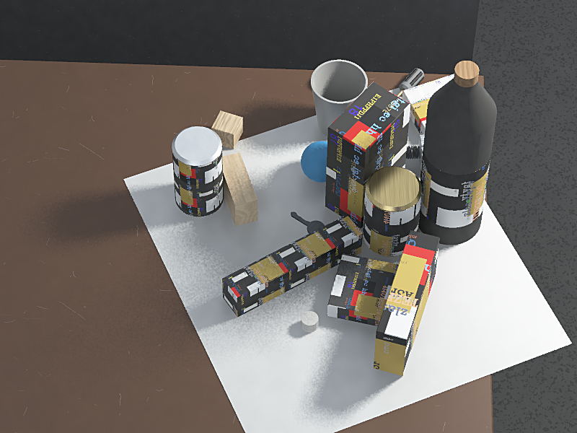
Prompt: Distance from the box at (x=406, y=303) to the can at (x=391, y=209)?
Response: 0.14 m

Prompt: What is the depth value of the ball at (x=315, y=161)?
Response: 2.72 m

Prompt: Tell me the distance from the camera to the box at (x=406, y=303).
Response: 2.54 m

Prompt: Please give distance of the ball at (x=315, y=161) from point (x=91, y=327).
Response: 0.38 m

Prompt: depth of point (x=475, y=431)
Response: 2.53 m

